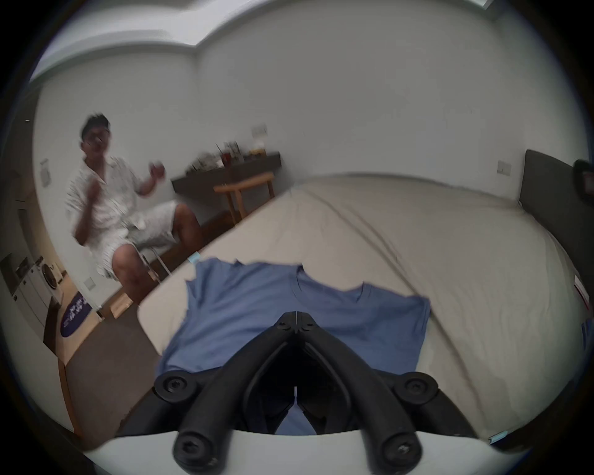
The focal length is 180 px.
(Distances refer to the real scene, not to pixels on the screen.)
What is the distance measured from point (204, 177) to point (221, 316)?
120.7 cm

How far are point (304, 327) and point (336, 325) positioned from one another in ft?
0.84

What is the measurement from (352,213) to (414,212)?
289 mm

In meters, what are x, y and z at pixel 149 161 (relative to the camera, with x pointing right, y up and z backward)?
(-1.431, 0.743, -1.202)

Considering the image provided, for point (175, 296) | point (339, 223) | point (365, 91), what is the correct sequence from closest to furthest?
point (175, 296) < point (339, 223) < point (365, 91)

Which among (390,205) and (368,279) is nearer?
(368,279)

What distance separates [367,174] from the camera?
1283mm

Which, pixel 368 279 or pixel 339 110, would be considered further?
pixel 339 110

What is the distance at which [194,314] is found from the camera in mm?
355

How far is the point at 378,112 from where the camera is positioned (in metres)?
0.98

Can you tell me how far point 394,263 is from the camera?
1.404 ft

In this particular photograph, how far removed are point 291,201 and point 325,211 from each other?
10.03 inches

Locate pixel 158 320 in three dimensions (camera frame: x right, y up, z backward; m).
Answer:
(-0.371, -0.219, -0.339)

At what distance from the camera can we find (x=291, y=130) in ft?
4.37

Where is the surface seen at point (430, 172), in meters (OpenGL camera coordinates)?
(1.023, 0.510, -1.038)

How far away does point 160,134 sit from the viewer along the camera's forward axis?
1.21m

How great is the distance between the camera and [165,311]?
36.6 cm

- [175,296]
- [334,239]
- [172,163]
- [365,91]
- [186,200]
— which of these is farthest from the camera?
[186,200]

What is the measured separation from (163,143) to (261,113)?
1041 mm

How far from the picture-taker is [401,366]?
20.9 cm

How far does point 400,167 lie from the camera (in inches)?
44.73

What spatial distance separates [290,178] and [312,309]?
4.704 feet
